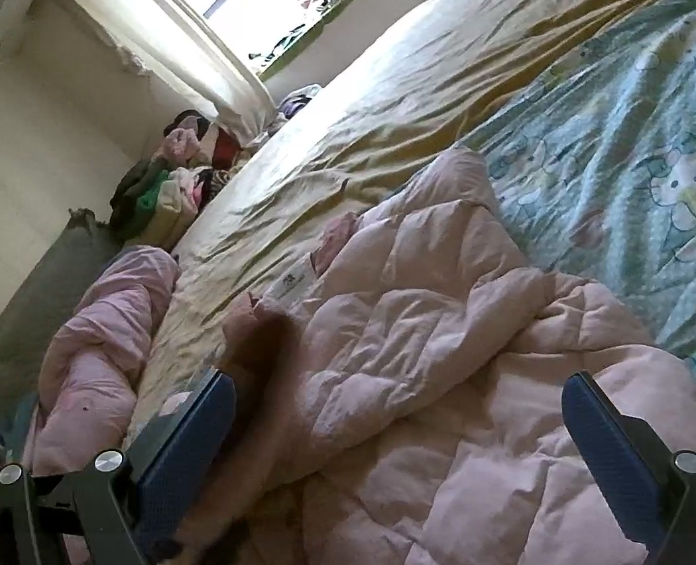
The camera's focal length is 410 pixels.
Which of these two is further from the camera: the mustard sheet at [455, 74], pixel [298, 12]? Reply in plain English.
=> The more distant is pixel [298, 12].
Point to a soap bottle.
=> I can't see the soap bottle here.
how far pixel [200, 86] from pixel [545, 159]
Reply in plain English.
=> About 2.48 m apart.
